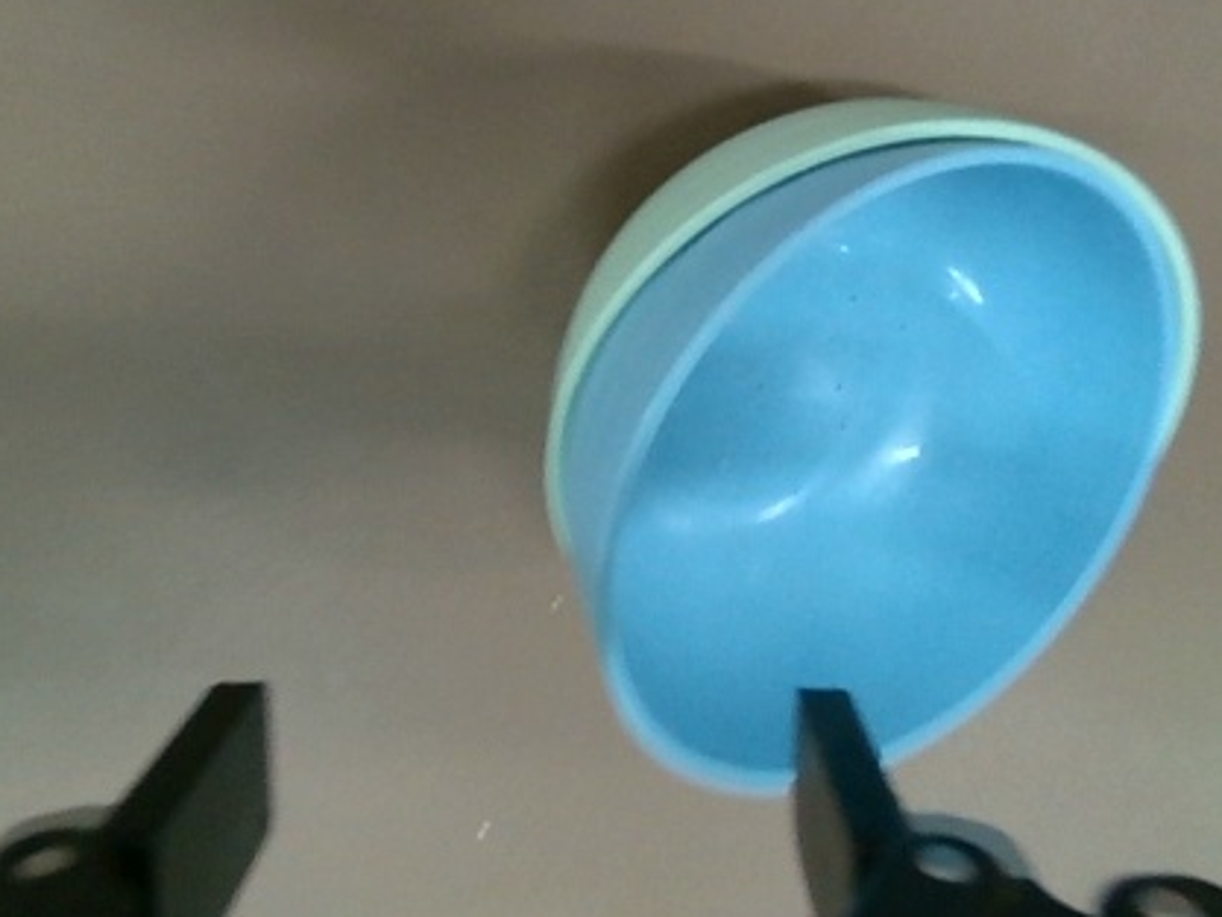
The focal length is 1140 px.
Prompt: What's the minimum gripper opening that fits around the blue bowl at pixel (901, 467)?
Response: ~123 mm.

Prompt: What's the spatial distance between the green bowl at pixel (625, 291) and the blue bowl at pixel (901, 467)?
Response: ~94 mm.

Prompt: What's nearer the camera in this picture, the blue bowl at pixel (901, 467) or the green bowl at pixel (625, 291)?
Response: The green bowl.

